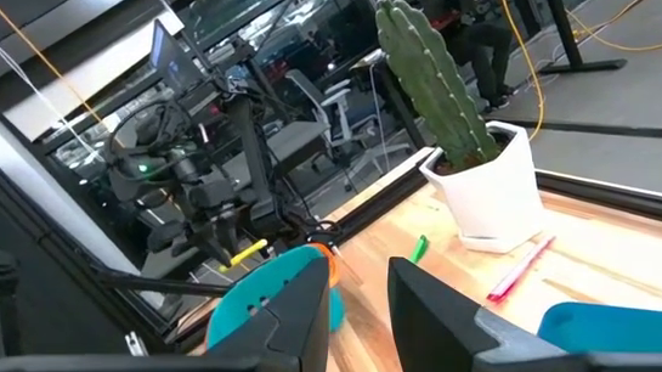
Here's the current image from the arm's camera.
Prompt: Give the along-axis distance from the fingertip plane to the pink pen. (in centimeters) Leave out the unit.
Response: 32.1

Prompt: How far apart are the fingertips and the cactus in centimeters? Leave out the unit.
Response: 41.8

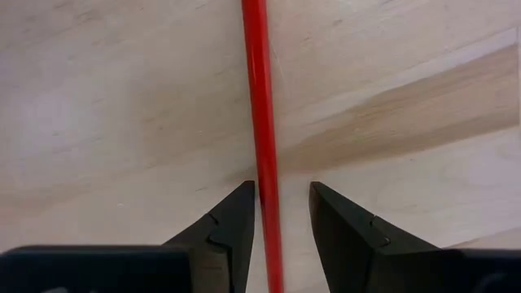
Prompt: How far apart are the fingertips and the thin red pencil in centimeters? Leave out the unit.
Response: 5.1

